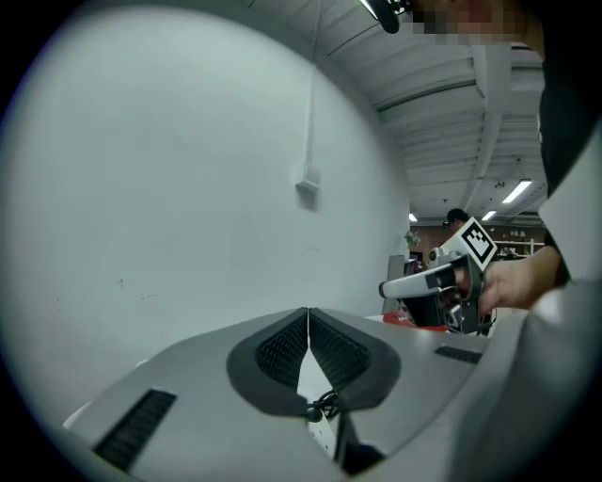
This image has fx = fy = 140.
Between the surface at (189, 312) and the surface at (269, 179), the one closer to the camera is the surface at (189, 312).
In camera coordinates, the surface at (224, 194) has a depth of 34.4 cm.
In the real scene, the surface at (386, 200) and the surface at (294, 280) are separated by 104.4 cm, point to point.
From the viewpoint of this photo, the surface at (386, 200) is 107.4 cm away.
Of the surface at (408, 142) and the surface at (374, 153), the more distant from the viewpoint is the surface at (408, 142).
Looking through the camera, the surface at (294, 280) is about 50.0 cm away.
